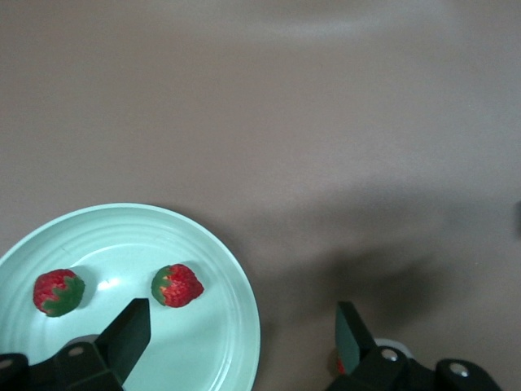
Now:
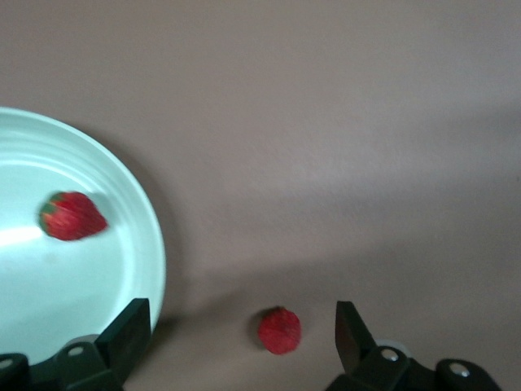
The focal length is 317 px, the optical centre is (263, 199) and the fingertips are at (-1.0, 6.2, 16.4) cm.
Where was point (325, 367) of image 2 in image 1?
out of view
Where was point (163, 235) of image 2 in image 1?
[254, 293]
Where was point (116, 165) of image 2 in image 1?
[208, 237]
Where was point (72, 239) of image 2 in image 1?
[182, 304]
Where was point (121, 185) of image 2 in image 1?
[212, 252]
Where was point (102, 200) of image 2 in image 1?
[195, 267]
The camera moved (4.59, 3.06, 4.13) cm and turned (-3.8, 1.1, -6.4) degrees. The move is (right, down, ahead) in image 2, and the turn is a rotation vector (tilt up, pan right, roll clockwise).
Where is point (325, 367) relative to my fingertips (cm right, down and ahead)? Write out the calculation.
In image 1: out of view, so can't triangulate
Estimated depth ≈ 24.6 cm
Right of the camera ≈ 4.9 cm
Down from the camera ≈ 13.2 cm
Offset = (right, down, depth) - fingertips = (4.9, 13.2, 24.6) - (-1.0, 6.2, 16.4) = (5.9, 7.0, 8.2) cm
Would the fingertips close on that exact spot? no
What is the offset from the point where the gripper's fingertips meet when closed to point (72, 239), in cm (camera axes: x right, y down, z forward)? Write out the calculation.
In image 1: (182, 304)
Lens distortion: small
With the camera's turn undone = (182, 304) rotated by (3.8, -1.1, 6.4) degrees = (167, 272)
Shift in x = 167 - 72 = 95 px
Pixels from centre = 167 - 263 = -96 px
Depth = (focal length · move right - pixels from centre · move ahead) / shift = (317 · 4.59 - (-96) · 4.13) / 95 = (1455.03 - (-396.48)) / 95 = 1851.51 / 95 = 19.5 cm
Right of the camera = (x - centre x) · depth / focal length = (72 - 263) · 19.5 / 317 = -11.7 cm
Down from the camera = (y - centre y) · depth / focal length = (239 - 199) · 19.5 / 317 = 2.5 cm
Offset = (right, down, depth) - fingertips = (-11.7, 2.5, 19.5) - (-1.0, 6.2, 16.4) = (-10.7, -3.7, 3.1) cm
Would the fingertips close on that exact spot? no
